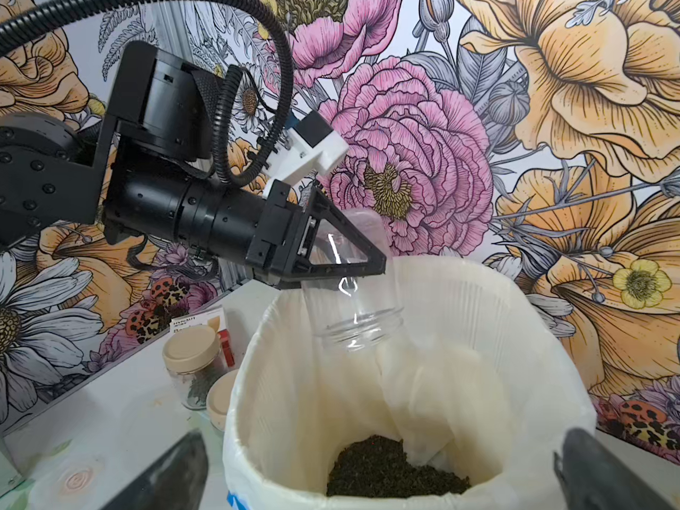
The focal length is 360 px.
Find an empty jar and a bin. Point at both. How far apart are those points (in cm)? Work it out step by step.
Empty jar: at (364, 309), depth ≈ 30.4 cm
Bin: at (522, 311), depth ≈ 31.9 cm
Offset across the image ≈ 14.1 cm
Depth offset = 31.9 − 30.4 = 1.5 cm
Total distance = √(offset across the image² + depth offset²) = √(14.1² + 1.5²) = 14.2 cm
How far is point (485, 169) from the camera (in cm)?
49.9
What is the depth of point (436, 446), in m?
0.492
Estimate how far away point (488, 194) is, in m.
0.511
